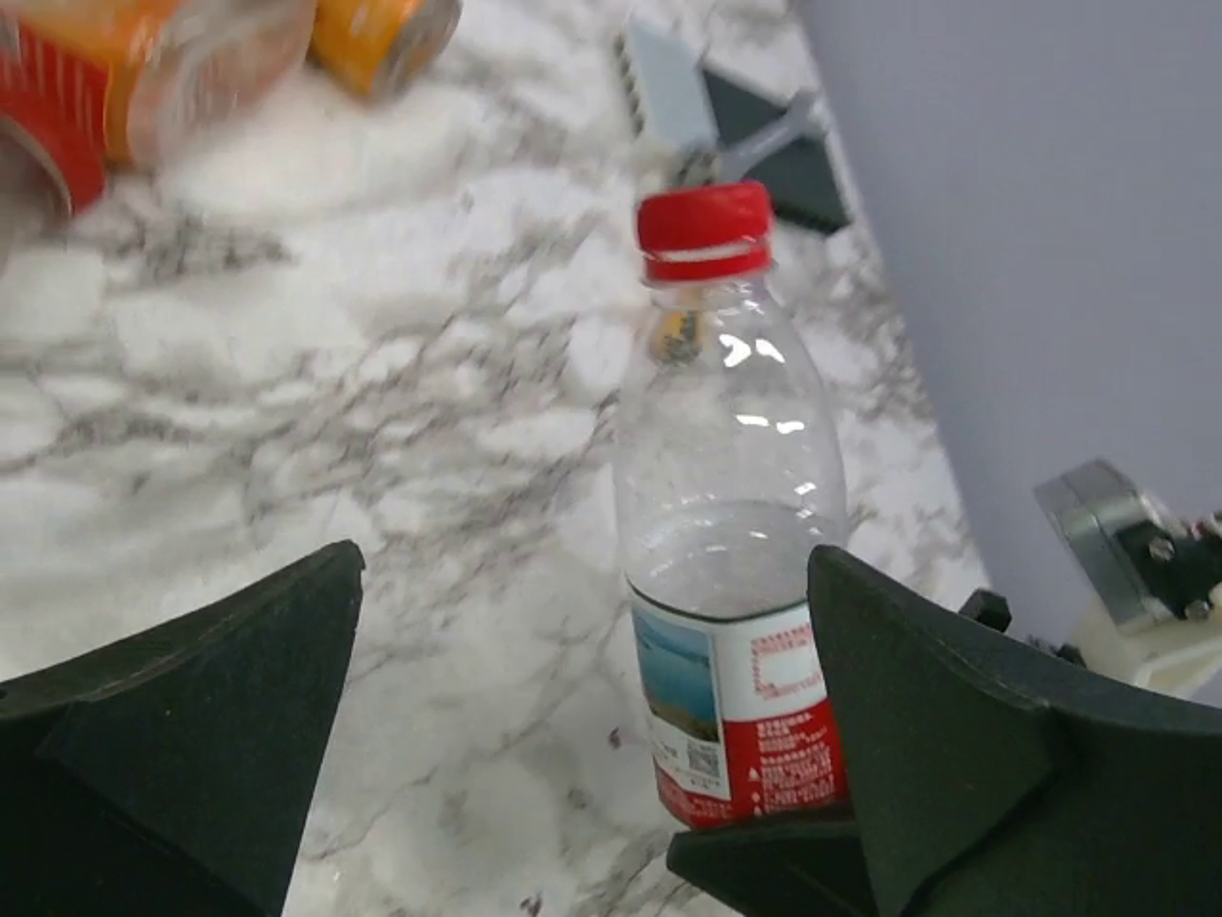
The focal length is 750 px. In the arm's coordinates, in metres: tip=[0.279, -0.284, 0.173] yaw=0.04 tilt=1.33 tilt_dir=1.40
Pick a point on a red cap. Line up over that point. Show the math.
Red cap: at (701, 234)
Spot straight below the gripper: (296, 654)
Offset right in the picture ≈ 0.018 m
Offset up in the picture ≈ 0.078 m
Picture right, in the arm's axes = (cos(yaw), sin(yaw)) = (cos(0.04), sin(0.04)) = (0.999, 0.040)
Picture up, in the arm's axes = (-sin(yaw), cos(yaw)) = (-0.040, 0.999)
Move = offset right · picture right + offset up · picture up = 0.018 · (0.999, 0.040) + 0.078 · (-0.040, 0.999) = (0.015, 0.079) m
Target = tip + move = (0.279, -0.284) + (0.015, 0.079) = (0.294, -0.205) m
Length of the move = √(0.015² + 0.079²) = 0.080 m
Lined up before moving (within 0.02 m)? 0.080 ≥ 0.02, so no
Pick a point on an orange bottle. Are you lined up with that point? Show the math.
Orange bottle: at (375, 42)
Spot straight below the gripper: (296, 654)
Offset right in the picture ≈ -0.021 m (measured parallel to the ground, though from here the point appears right of the landing spot)
Offset up in the picture ≈ 0.253 m
Picture right, in the arm's axes = (cos(yaw), sin(yaw)) = (cos(0.04), sin(0.04)) = (0.999, 0.040)
Picture up, in the arm's axes = (-sin(yaw), cos(yaw)) = (-0.040, 0.999)
Move = offset right · picture right + offset up · picture up = -0.021 · (0.999, 0.040) + 0.253 · (-0.040, 0.999) = (-0.031, 0.252) m
Target = tip + move = (0.279, -0.284) + (-0.031, 0.252) = (0.248, -0.032) m
Length of the move = √((-0.031)² + 0.252²) = 0.254 m
Lined up (within 0.02 m)? 0.254 ≥ 0.02, so no
